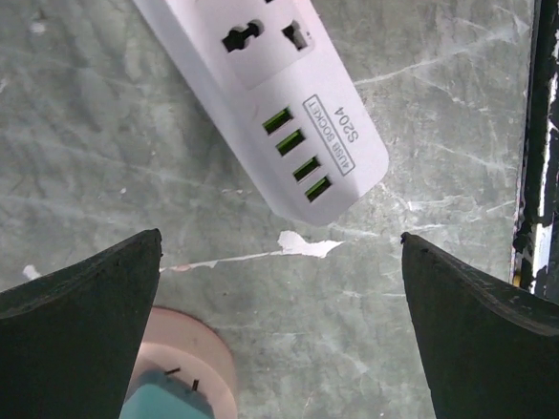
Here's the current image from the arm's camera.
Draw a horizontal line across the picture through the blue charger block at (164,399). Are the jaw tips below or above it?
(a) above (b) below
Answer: a
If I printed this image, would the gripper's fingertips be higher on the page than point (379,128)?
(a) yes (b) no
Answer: b
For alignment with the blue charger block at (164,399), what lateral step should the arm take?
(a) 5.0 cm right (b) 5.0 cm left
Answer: b
